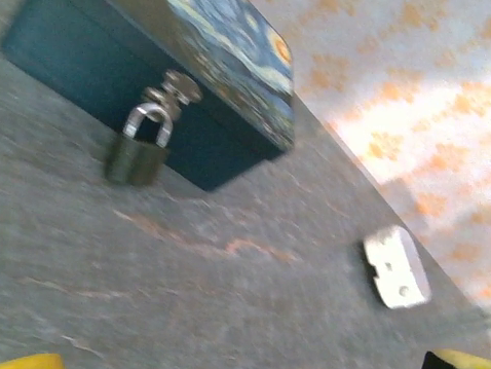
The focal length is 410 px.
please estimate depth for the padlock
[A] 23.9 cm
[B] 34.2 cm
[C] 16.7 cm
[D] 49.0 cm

A

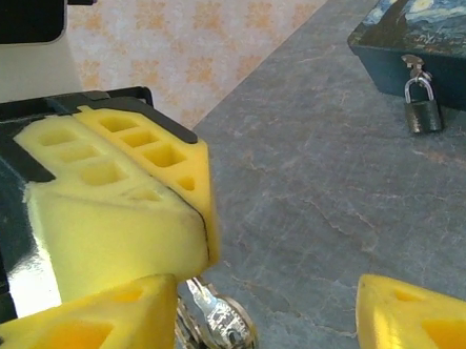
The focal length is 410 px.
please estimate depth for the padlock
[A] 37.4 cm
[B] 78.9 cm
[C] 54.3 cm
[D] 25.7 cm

A

